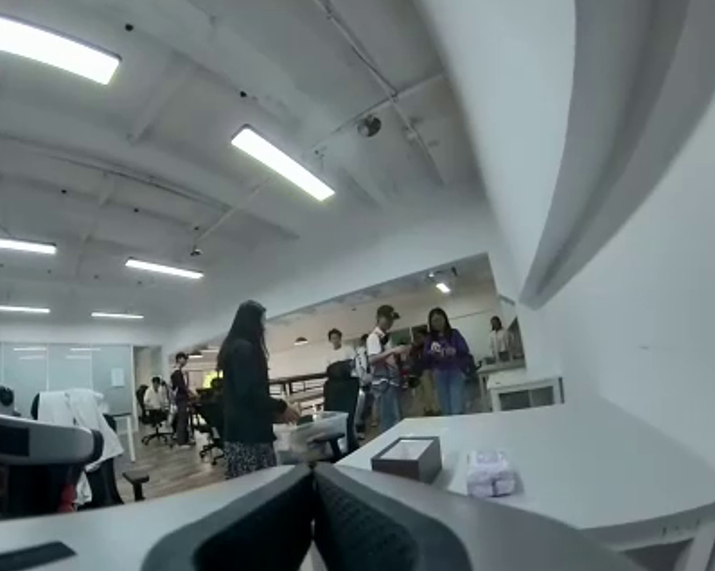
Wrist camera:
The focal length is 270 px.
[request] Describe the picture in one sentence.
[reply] A wide-angle view of an office-like room shows several people standing around, with a white table holding an open box and a pale packet, and dark gripper fingers at the bottom edge.
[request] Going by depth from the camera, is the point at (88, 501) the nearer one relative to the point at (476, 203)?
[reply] yes
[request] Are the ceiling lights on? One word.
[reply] Yes
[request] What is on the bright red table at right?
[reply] The table is white, not red; it holds an open box and a pale packet.
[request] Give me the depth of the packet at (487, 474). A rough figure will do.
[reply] The depth is 48 cm.
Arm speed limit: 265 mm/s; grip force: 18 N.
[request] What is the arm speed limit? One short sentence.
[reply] The arm speed limit is 265 mm/s.
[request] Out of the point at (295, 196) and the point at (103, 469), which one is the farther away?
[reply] It would be the point at (295, 196).
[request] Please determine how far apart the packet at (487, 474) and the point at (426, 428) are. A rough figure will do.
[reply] Somewhere around 73 cm.
